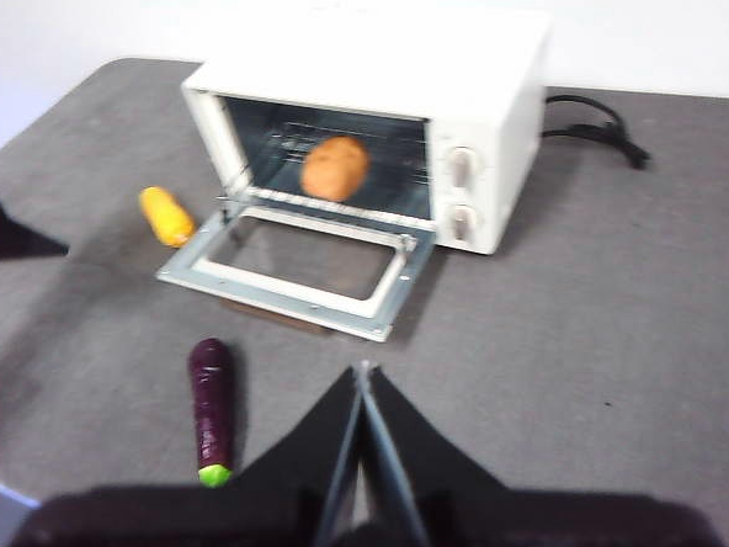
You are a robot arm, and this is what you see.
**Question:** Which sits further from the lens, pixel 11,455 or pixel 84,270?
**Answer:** pixel 84,270

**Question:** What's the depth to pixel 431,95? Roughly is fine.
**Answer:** roughly 53 cm

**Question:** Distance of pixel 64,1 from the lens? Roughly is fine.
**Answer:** roughly 107 cm

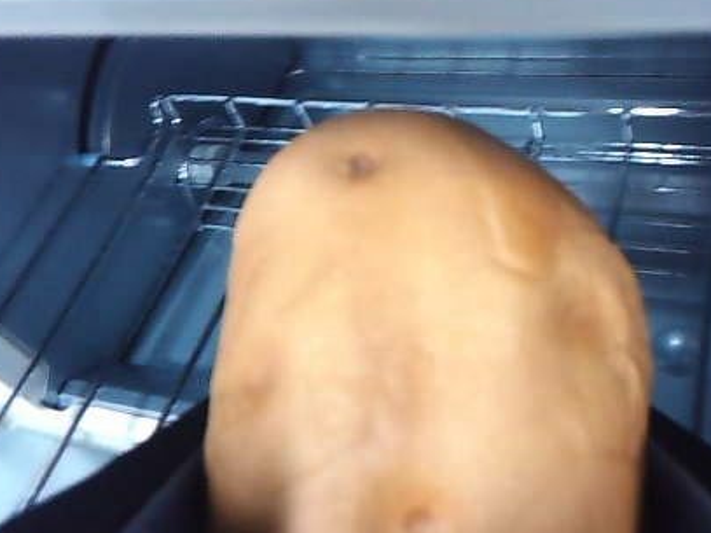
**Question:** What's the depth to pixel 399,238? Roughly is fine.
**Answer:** roughly 9 cm

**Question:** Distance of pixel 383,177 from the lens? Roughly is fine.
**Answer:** roughly 9 cm

